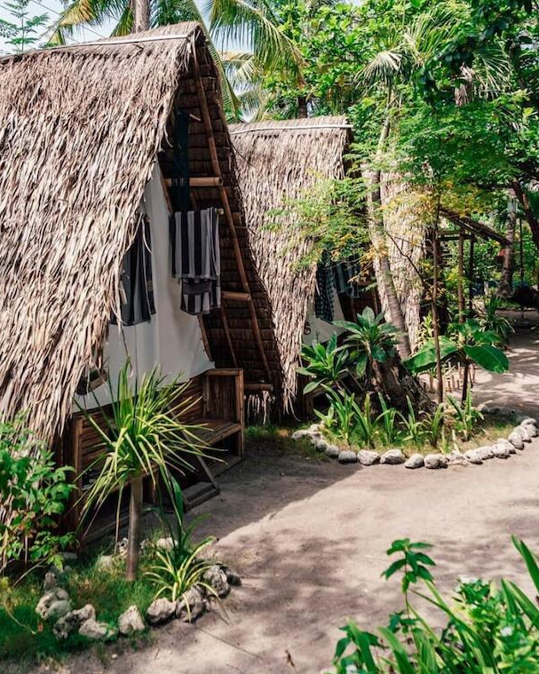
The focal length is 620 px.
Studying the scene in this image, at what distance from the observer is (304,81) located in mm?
14976

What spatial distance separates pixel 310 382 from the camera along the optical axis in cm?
807

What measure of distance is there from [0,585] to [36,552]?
571 millimetres

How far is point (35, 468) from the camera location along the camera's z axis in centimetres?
343

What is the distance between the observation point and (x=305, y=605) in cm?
374

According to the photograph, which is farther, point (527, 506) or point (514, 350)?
point (514, 350)

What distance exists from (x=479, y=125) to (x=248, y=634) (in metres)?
5.16

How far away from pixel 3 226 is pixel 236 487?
310 centimetres

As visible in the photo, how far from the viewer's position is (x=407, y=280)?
867 centimetres

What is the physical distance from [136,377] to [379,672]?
335 cm

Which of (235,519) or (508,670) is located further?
(235,519)

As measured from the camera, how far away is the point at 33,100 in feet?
17.2

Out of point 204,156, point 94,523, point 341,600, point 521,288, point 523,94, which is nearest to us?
point 341,600

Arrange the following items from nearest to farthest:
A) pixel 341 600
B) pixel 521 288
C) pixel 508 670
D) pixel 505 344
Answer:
pixel 508 670 → pixel 341 600 → pixel 505 344 → pixel 521 288

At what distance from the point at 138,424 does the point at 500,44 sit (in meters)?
7.64

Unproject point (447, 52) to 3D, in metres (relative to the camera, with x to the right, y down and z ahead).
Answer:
(1.50, -2.40, 5.31)

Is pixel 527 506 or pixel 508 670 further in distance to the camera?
pixel 527 506

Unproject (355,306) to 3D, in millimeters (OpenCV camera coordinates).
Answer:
(1391, -487, 10104)

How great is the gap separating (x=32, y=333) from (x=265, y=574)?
7.32 ft

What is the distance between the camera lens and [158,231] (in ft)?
19.3

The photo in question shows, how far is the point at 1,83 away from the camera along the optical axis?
18.0ft

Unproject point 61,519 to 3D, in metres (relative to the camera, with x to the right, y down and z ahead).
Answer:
(-1.48, 1.30, 4.39)

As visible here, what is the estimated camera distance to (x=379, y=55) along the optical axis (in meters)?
7.84
